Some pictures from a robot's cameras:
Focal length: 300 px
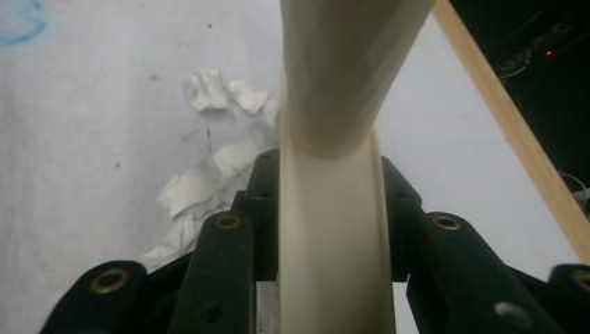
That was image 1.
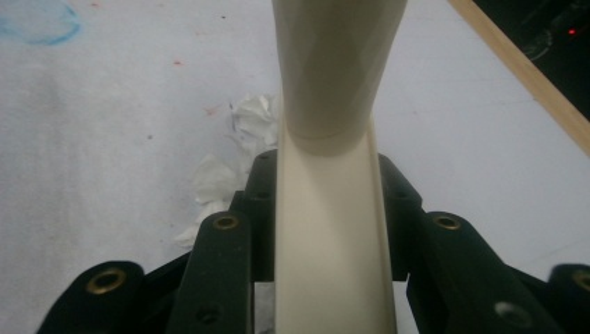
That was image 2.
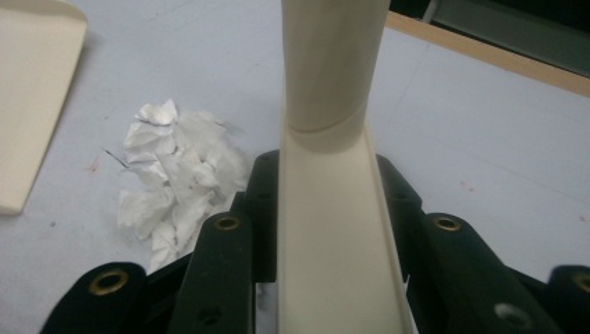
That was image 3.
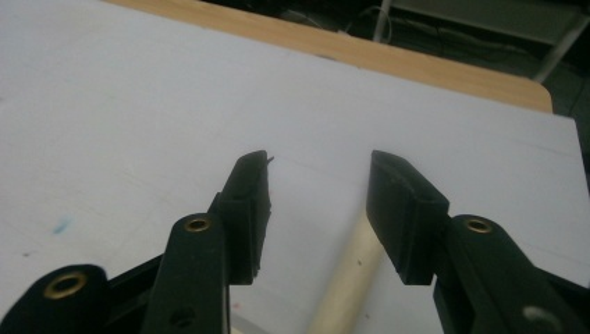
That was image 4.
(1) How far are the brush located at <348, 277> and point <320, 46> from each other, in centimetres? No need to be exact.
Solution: 30
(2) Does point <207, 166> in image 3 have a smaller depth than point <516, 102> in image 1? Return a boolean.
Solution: True
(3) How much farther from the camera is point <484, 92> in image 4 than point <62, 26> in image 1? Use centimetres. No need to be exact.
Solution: 16
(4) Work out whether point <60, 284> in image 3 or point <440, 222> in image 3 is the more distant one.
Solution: point <60, 284> in image 3
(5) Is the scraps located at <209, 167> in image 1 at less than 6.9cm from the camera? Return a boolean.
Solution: False
